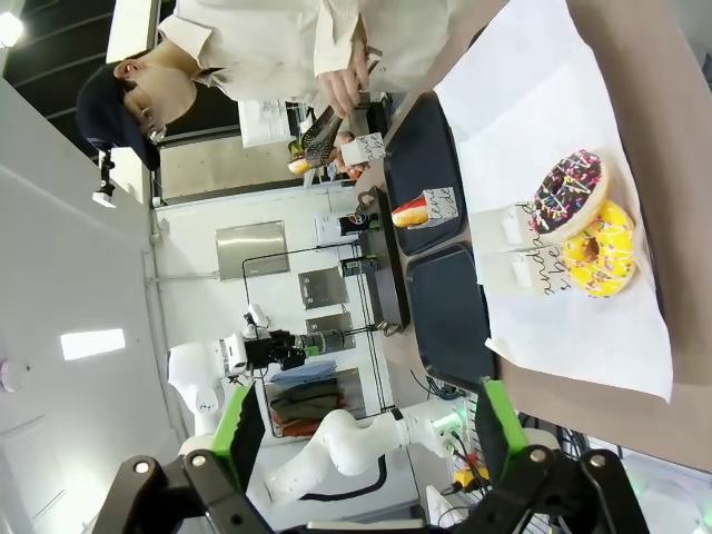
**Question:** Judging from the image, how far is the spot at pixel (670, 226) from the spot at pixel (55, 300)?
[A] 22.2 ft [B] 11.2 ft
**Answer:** B

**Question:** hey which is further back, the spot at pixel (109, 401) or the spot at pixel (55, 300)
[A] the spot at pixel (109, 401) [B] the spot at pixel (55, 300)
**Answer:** A

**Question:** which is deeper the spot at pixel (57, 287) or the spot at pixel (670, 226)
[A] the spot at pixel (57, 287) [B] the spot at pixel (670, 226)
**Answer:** A

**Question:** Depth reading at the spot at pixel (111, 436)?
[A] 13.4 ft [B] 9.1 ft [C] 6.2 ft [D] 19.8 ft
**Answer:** B

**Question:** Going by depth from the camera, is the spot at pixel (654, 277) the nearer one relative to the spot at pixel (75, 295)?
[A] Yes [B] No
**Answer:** A

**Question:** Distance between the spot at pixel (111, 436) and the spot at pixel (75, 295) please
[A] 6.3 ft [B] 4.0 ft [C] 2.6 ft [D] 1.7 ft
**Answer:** B

